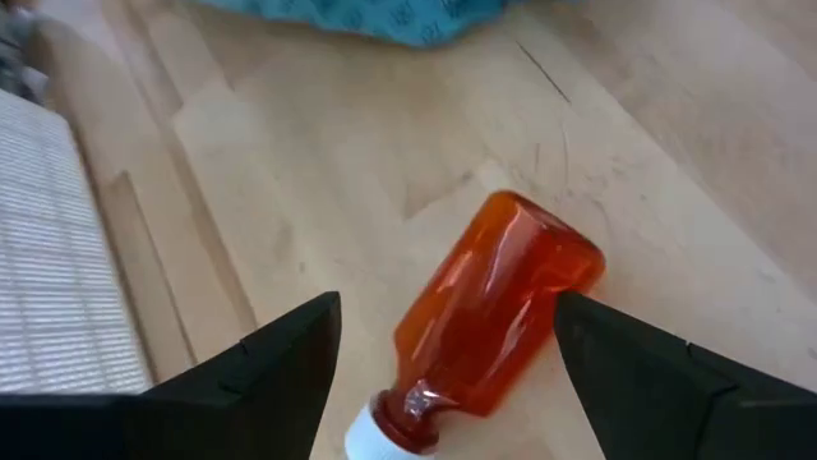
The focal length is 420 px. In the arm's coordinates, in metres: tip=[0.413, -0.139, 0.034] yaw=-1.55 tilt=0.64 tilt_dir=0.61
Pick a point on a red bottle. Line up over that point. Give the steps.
Red bottle: at (492, 313)
Spot straight below the gripper: (473, 306)
Offset right in the image ≈ 0.006 m
Offset up in the image ≈ -0.003 m
Image right, in the arm's axes = (cos(yaw), sin(yaw)) = (cos(-1.55), sin(-1.55)) = (0.021, -1.000)
Image up, in the arm's axes = (-sin(yaw), cos(yaw)) = (1.000, 0.021)
Move = offset right × image right + offset up × image up = 0.006 × (0.021, -1.000) + (-0.003) × (1.000, 0.021) = (-0.003, -0.006) m
Target = tip + move = (0.413, -0.139) + (-0.003, -0.006) = (0.410, -0.145) m
Distance to move = √((-0.003)² + (-0.006)²) = 0.007 m
Lined up before moving (within 0.02 m)? 0.007 < 0.02, so yes
